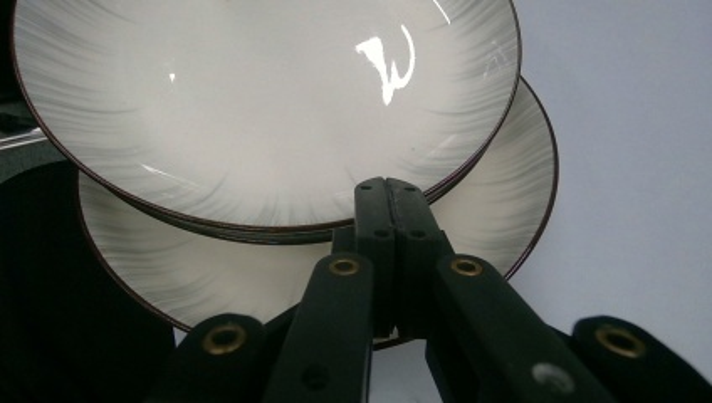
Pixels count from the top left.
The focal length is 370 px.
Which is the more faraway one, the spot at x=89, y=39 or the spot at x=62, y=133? Of the spot at x=89, y=39 and the spot at x=62, y=133, the one sitting further away is the spot at x=89, y=39.
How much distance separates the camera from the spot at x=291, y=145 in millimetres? Measured from the camera, the spot at x=291, y=145 is 171 mm away.
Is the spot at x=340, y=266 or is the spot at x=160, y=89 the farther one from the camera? Between the spot at x=340, y=266 and the spot at x=160, y=89, the object deeper in the scene is the spot at x=160, y=89.
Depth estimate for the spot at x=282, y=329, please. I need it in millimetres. Looking through the camera, the spot at x=282, y=329 is about 65 mm away.
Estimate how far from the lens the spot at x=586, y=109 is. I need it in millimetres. The spot at x=586, y=109 appears at a camera distance of 196 mm.
